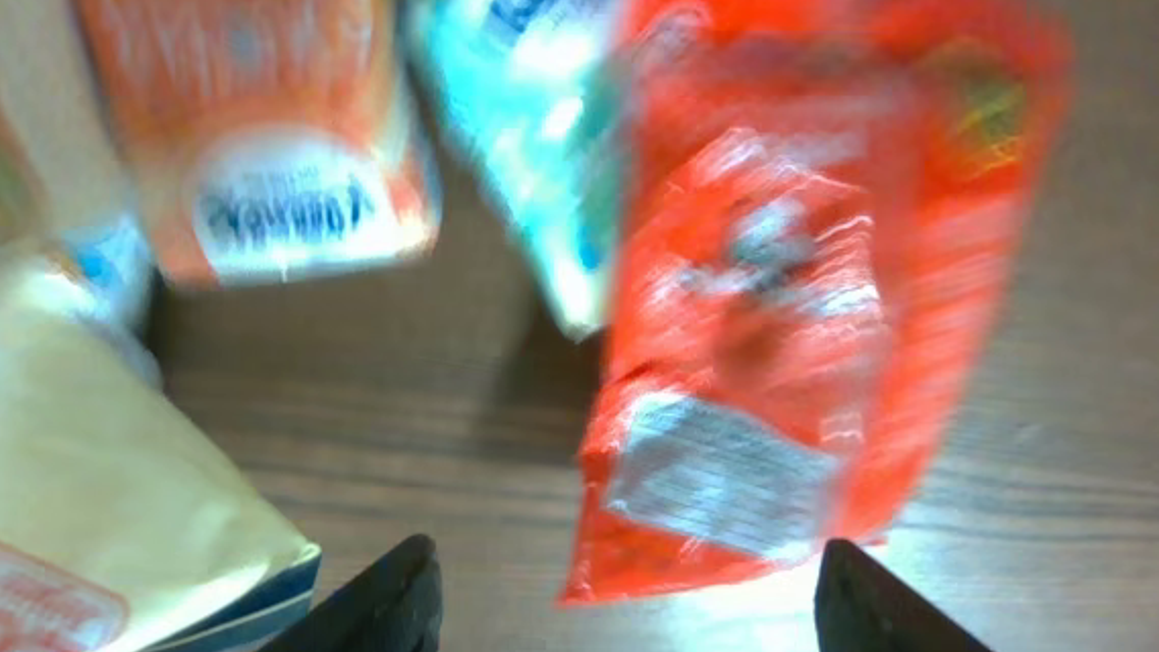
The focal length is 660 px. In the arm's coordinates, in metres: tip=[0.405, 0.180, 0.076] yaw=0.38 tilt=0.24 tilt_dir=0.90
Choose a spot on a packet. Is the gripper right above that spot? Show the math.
Packet: at (245, 53)
Where the gripper would land: (562, 370)
Offset right in the image ≈ -0.053 m
Offset up in the image ≈ 0.072 m
Image right, in the arm's axes = (cos(yaw), sin(yaw)) = (cos(0.38), sin(0.38)) = (0.929, 0.371)
Image up, in the arm's axes = (-sin(yaw), cos(yaw)) = (-0.371, 0.929)
Move = offset right × image right + offset up × image up = -0.053 × (0.929, 0.371) + 0.072 × (-0.371, 0.929) = (-0.076, 0.047) m
New position = tip + move = (0.405, 0.180) + (-0.076, 0.047) = (0.329, 0.227) m
Length of the move = √((-0.076)² + 0.047²) = 0.089 m
Lined up (within 0.02 m)? 0.089 ≥ 0.02, so no
